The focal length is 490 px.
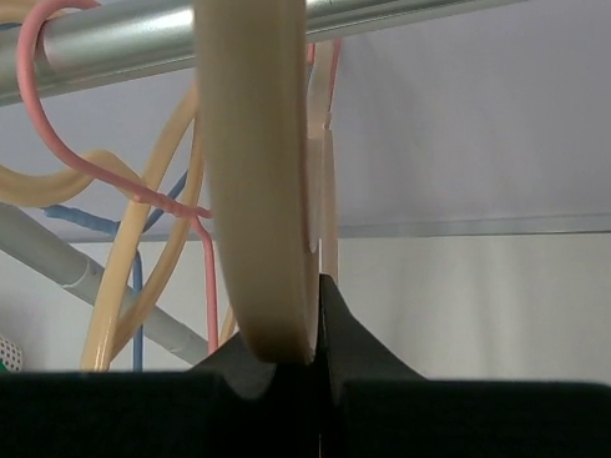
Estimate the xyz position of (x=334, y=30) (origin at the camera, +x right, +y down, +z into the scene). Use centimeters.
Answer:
(0.7, -4.7, 11.5)

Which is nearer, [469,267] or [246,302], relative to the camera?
[246,302]

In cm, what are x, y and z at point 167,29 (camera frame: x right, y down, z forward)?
(-3.4, -4.9, 12.0)

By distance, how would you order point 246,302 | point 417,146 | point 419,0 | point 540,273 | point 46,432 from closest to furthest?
point 46,432, point 246,302, point 419,0, point 417,146, point 540,273

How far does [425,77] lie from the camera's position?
424 millimetres

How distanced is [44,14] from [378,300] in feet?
1.732

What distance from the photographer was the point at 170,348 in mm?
375

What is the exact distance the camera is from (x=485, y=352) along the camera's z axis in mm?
539

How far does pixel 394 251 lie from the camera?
636 mm

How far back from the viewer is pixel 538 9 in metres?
0.352

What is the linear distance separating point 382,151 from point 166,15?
1.388 ft

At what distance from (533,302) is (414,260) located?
147mm

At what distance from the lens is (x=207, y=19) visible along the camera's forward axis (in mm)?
50

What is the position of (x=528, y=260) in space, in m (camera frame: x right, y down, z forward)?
(0.265, 0.037, 0.574)

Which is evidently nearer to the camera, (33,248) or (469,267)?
(33,248)

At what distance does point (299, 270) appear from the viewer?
0.217 ft

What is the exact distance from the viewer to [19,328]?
0.783 m

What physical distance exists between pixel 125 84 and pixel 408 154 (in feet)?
0.979

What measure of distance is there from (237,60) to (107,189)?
2.228ft

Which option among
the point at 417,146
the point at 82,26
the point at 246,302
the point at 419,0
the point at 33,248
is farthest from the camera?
the point at 417,146

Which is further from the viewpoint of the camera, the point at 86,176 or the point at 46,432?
the point at 86,176

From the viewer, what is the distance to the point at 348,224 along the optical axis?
2.193 feet

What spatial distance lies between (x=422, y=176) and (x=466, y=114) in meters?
0.110
